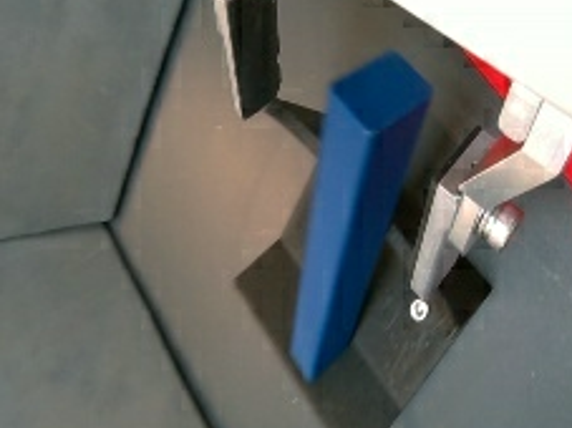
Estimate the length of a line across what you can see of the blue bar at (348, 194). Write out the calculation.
Actual size ~ 14.6 cm
Edge pixels: (295, 359), (393, 55)
Apparent size = sqrt((393 - 295)**2 + (359 - 55)**2) = 319 px
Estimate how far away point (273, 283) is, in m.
0.267
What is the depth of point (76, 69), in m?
0.338
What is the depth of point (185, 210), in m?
0.344
